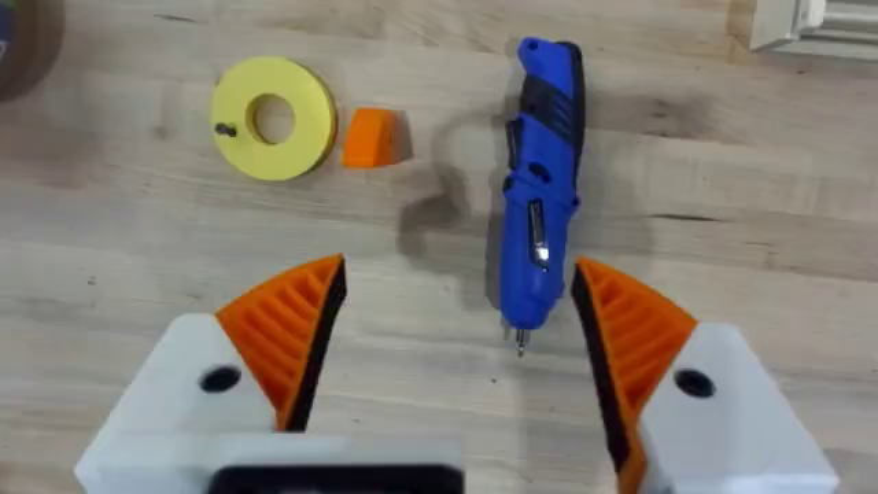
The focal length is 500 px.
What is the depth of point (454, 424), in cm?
42.3
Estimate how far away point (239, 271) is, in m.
0.403
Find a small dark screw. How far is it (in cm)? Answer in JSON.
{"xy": [222, 131], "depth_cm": 36.2}
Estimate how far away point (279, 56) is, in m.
0.374
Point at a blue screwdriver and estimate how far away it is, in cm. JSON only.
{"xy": [538, 194], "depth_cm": 34.8}
